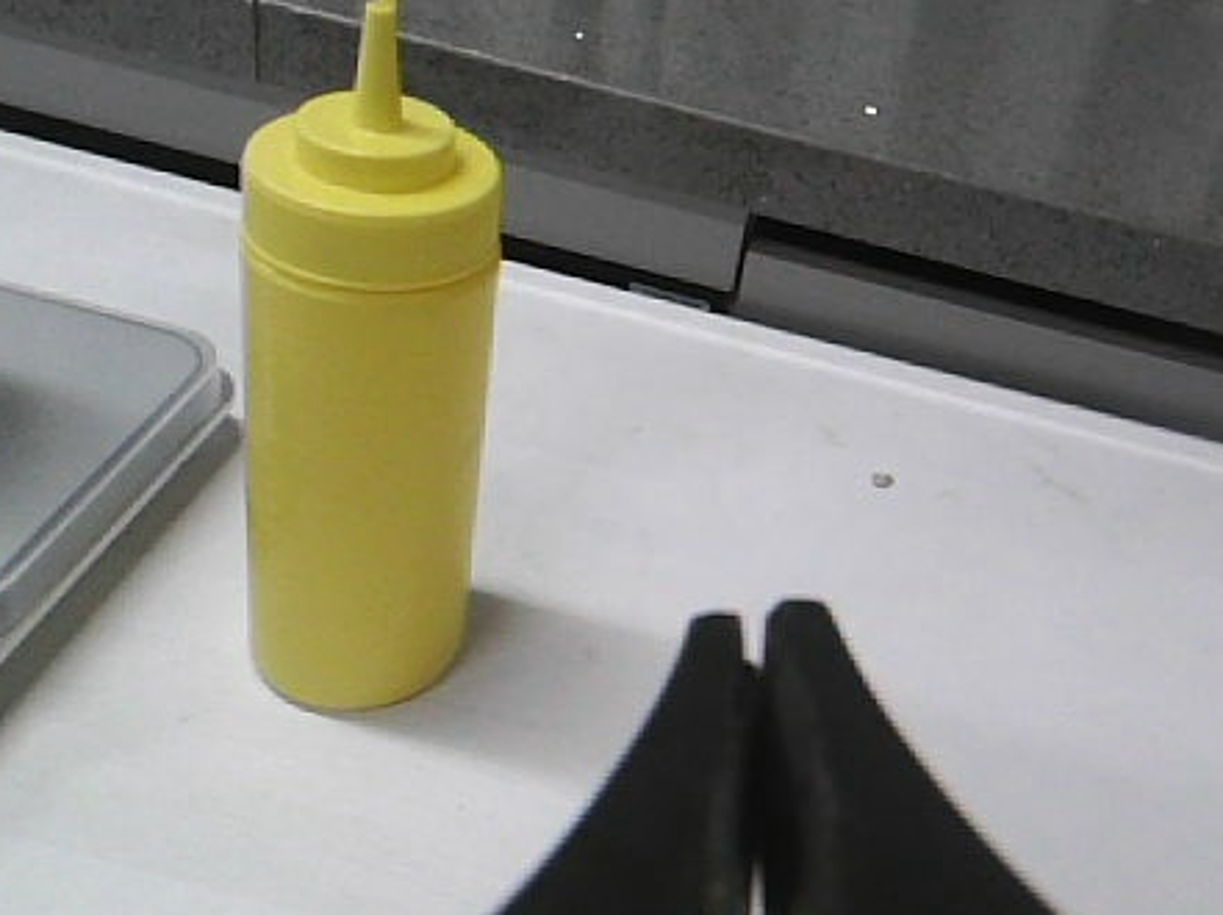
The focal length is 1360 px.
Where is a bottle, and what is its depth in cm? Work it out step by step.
Pixel: (367, 189)
Edge pixels: (245, 278), (495, 278)
Apparent size = 495 - 245 = 250 px
Physical size ≈ 5.8 cm
Depth = focal length · physical size / apparent size = 1360 · 5.8 / 250 = 31.6 cm
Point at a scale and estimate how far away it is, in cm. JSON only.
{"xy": [95, 400], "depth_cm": 43.1}
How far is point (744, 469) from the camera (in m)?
0.525
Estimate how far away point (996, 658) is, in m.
0.463
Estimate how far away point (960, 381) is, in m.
0.608
